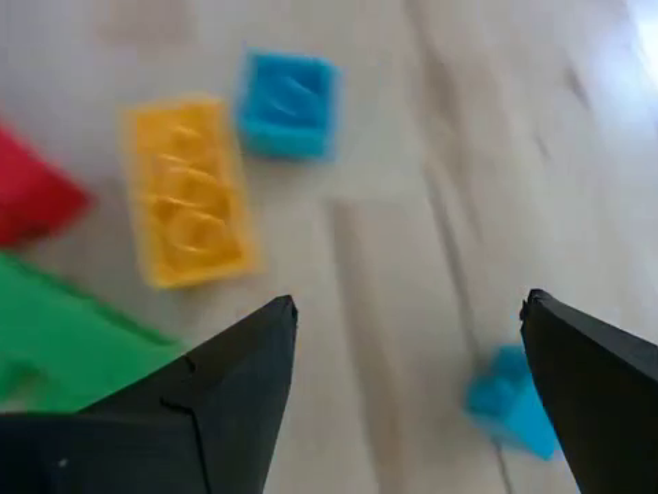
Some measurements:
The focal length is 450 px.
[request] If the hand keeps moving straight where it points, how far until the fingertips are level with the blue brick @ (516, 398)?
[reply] I'd say 0.015 m.
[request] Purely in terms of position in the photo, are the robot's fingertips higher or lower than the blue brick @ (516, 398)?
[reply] In the photo, the robot's fingertips appear higher than the blue brick @ (516, 398).
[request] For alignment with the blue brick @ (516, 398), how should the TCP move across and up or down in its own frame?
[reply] Go 0.033 m to the right and 0.037 m down.
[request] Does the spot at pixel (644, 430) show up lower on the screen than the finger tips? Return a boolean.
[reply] True.
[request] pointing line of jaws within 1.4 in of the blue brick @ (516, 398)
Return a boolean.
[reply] False
